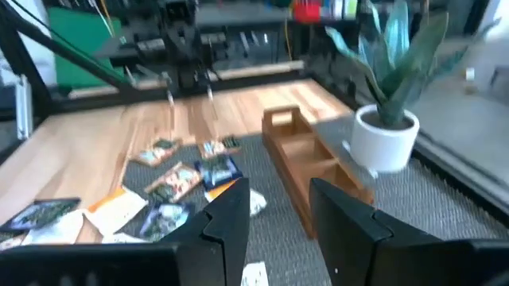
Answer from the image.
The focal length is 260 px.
How much lateral travel brings the tool tip in line with the wooden tray located at x=305, y=151?
A: 2.7 inches left
B: 2.7 inches right
Answer: B
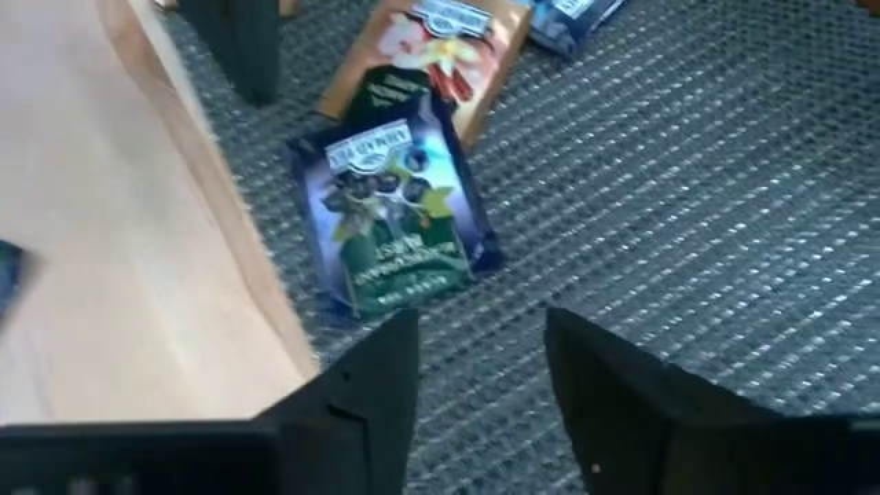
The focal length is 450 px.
How much lateral travel brings the tool tip in line with the matching blue-and-green sachet located at x=392, y=224?
A: 1.2 inches right
B: 1.2 inches left
Answer: B
